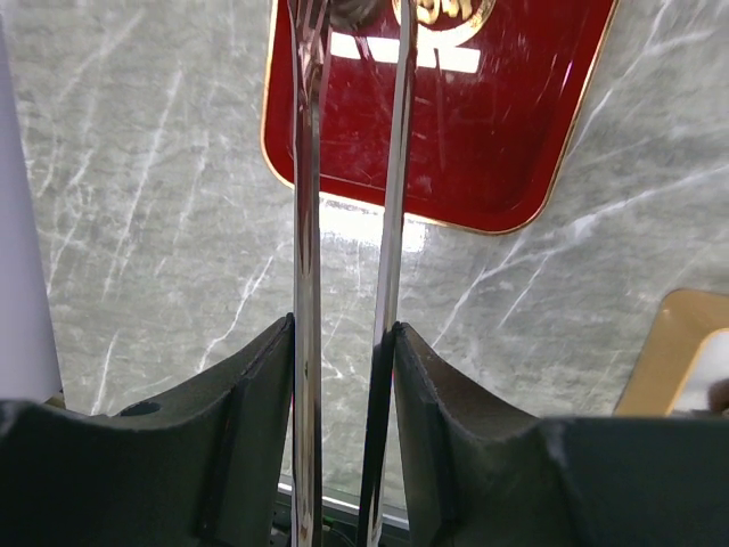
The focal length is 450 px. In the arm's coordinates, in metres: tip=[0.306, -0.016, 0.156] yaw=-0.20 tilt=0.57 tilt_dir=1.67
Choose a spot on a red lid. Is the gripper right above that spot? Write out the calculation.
Red lid: at (478, 125)
Where the gripper would land: (400, 229)
Offset right in the picture ≈ 0.043 m
Offset up in the picture ≈ 0.063 m
Picture right, in the arm's axes = (cos(yaw), sin(yaw)) = (cos(-0.20), sin(-0.20)) = (0.980, -0.199)
Picture up, in the arm's axes = (-sin(yaw), cos(yaw)) = (0.199, 0.980)
Move = offset right × picture right + offset up × picture up = 0.043 × (0.980, -0.199) + 0.063 × (0.199, 0.980) = (0.055, 0.053) m
New position = tip + move = (0.306, -0.016) + (0.055, 0.053) = (0.361, 0.037) m
Distance to move = √(0.055² + 0.053²) = 0.076 m
Lined up (within 0.02 m)? 0.076 ≥ 0.02, so no
